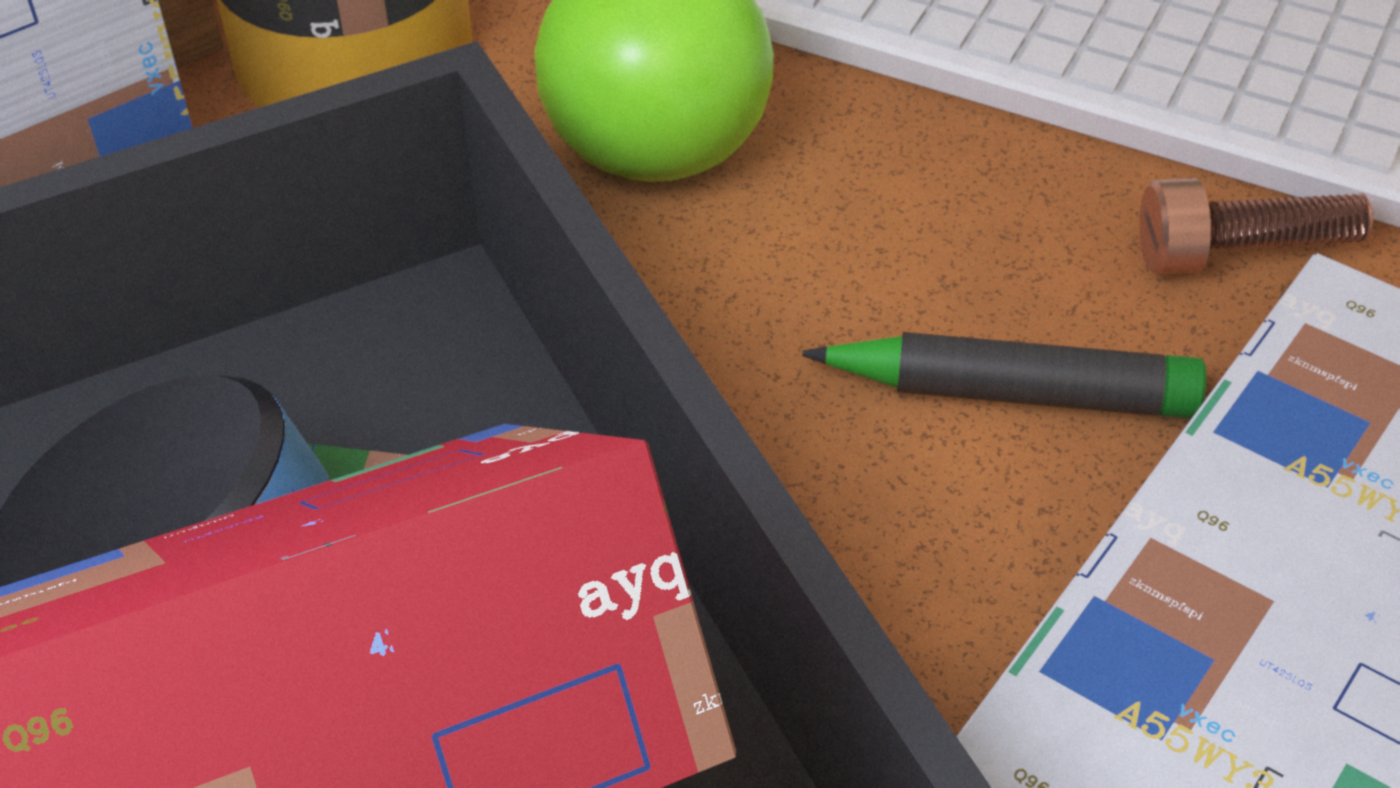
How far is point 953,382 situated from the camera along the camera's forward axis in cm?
57.0

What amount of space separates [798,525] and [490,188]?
0.608 ft

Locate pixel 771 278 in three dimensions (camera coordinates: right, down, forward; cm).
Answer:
(2.3, -3.8, 61.8)

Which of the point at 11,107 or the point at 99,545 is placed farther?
the point at 11,107

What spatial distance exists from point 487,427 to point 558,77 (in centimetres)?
12.0

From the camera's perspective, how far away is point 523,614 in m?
0.354

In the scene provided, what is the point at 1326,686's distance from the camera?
1.601 feet

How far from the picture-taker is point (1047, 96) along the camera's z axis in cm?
65.9

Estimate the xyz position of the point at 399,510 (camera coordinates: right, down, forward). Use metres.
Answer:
(-0.057, 0.022, 0.360)

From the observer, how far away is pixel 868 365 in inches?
22.63

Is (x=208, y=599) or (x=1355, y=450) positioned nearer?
(x=208, y=599)

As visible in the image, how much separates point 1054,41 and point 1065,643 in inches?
10.38

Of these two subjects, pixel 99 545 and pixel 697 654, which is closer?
pixel 697 654

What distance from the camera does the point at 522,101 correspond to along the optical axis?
0.680 m

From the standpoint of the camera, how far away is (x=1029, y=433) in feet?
1.876

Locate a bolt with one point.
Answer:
(1205, 226)

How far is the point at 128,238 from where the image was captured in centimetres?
55.8

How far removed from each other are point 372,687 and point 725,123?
31.2cm
